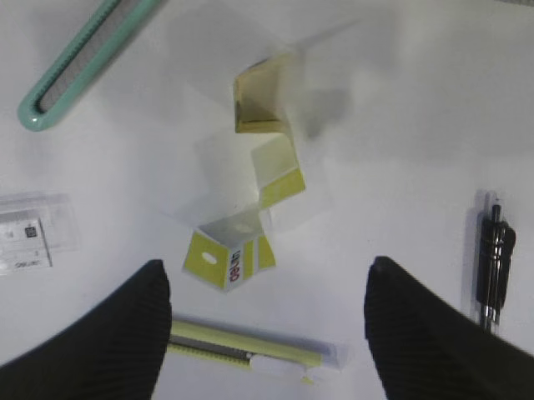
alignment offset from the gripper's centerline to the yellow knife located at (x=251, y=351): left 0.2 in, down 3.7 in
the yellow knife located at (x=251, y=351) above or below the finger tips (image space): below
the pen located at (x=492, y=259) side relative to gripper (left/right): right
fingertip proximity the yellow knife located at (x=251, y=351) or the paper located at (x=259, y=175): the paper
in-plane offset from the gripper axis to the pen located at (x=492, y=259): right 4.4 in, down 1.7 in
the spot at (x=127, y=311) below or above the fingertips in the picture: below
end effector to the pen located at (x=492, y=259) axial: 2.6 in
